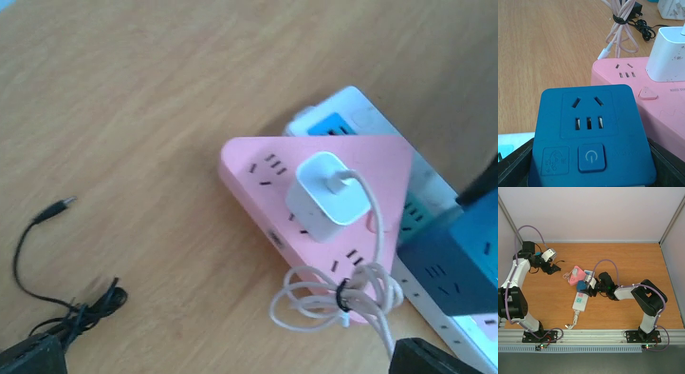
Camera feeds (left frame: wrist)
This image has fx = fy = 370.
The left-right offset of the pink triangular adapter at <269, 198> with respect to the end effector is 1.0 in to the right.
The left-right offset of the white charger at <328, 195> with respect to the end effector is 2.1 in to the right.
